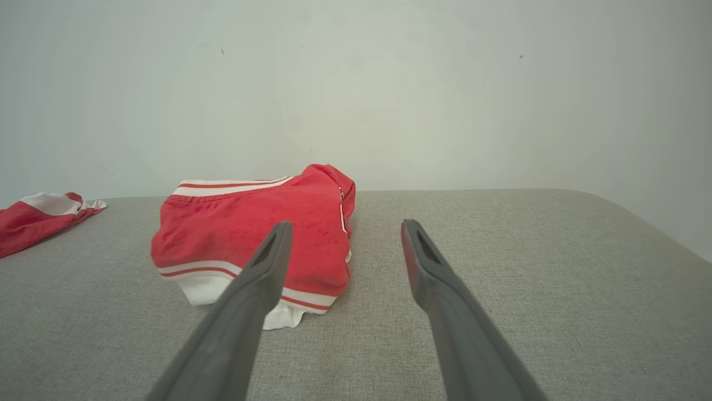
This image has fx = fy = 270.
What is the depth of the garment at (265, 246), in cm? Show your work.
Real size ≈ 15.3 cm
Edge pixels: (151, 246), (349, 246)
Apparent size = 349 − 151 = 198 px
Distance = focal length × real size / apparent size = 270 × 15.3 / 198 = 20.9 cm
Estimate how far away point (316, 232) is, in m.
0.222
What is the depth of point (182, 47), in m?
0.539
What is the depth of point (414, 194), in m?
0.446
